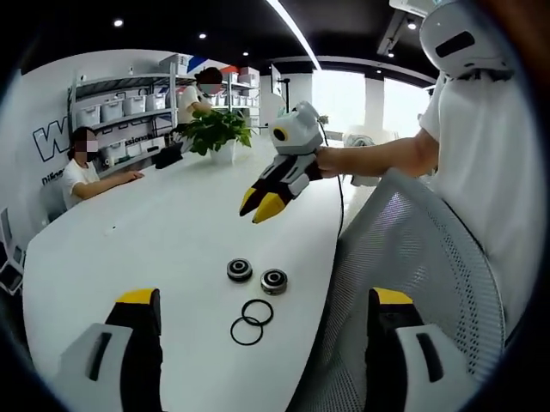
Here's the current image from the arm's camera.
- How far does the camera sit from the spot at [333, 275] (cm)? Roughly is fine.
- About 31 cm
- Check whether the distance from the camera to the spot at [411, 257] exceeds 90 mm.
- Yes
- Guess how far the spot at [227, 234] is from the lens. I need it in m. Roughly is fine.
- About 0.39 m
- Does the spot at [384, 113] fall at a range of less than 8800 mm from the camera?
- Yes
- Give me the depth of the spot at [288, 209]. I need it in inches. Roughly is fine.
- About 19 in
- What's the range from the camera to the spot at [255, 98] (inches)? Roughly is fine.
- About 164 in
